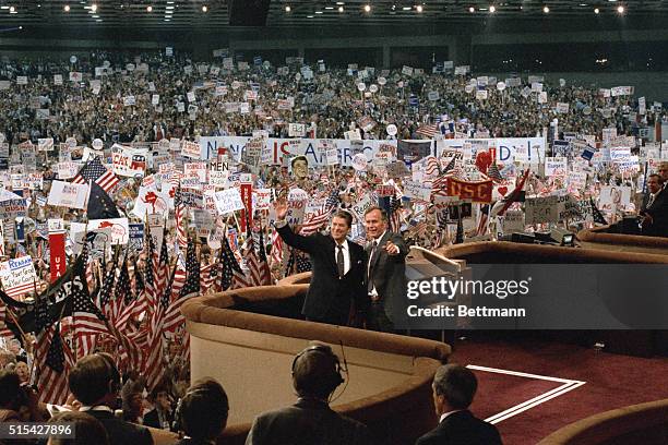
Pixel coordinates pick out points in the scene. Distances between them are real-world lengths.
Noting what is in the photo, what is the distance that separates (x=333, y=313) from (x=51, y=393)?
3391 mm

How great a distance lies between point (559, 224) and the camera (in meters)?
33.3

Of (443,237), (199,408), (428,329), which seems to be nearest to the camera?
(199,408)

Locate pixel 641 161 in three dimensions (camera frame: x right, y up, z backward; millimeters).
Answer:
(8717, 1719, -54088)

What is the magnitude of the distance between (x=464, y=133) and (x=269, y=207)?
31.0 meters

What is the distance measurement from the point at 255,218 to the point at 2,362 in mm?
19675

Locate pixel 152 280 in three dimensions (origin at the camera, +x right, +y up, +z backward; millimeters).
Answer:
(-2071, -666, -21728)

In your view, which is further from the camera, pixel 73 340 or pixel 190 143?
pixel 190 143

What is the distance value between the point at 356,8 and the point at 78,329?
6014 cm

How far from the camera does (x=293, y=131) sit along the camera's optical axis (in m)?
57.0

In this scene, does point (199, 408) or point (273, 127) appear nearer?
point (199, 408)

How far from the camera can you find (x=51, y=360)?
17.7 metres

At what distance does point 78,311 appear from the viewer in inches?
740

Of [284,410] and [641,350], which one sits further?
[641,350]

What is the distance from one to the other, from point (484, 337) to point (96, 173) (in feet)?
40.6

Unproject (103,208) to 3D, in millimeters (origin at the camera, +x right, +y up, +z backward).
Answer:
(-3514, 208, -29023)

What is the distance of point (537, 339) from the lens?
19802 millimetres

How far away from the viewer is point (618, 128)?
7551 cm

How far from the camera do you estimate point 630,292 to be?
62.2 ft

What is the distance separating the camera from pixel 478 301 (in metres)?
19.7

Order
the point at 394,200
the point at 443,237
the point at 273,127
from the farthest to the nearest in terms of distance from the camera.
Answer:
the point at 273,127
the point at 394,200
the point at 443,237

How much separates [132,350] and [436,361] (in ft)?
21.6

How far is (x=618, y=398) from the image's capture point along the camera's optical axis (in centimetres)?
1623
